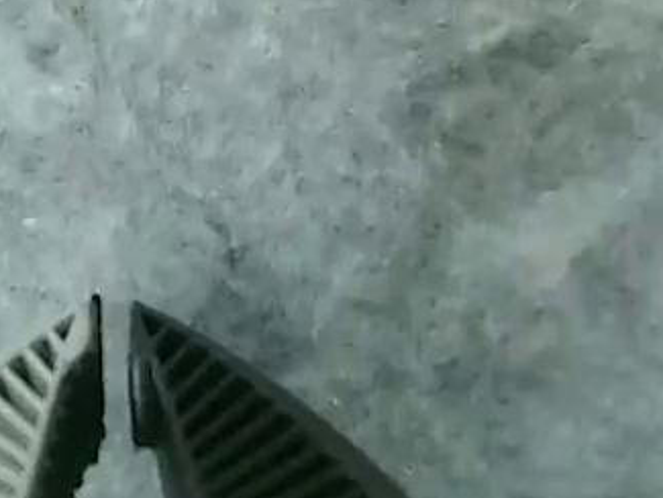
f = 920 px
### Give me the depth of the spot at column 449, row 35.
about 15.6 centimeters

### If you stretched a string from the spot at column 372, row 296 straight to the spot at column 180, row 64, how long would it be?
about 4.9 centimeters

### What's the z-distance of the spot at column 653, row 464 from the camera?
about 14.7 centimeters

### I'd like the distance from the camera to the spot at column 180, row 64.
about 14.9 centimeters

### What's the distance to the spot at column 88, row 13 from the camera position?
about 14.9 centimeters

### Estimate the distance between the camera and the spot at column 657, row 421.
about 14.8 centimeters

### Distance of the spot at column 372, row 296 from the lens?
about 14.6 centimeters

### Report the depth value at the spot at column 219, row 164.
about 14.7 centimeters

